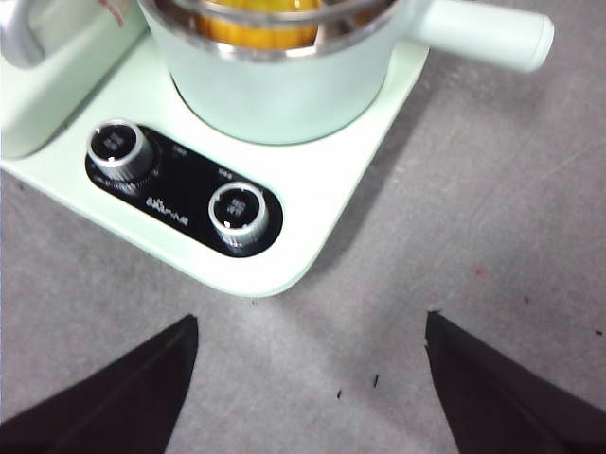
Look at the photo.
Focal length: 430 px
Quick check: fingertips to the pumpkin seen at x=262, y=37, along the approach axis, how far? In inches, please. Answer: 4.5 inches.
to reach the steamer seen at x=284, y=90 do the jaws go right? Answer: No.
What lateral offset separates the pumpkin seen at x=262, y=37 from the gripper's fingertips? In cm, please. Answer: Left: 2.3 centimetres.
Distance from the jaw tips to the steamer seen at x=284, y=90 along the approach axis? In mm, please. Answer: 133 millimetres.
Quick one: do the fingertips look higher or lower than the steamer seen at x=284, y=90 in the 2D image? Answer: Lower.
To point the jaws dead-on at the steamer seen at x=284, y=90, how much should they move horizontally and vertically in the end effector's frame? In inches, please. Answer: Left: 0.6 inches, up: 2.3 inches.
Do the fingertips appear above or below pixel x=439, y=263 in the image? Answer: Below.
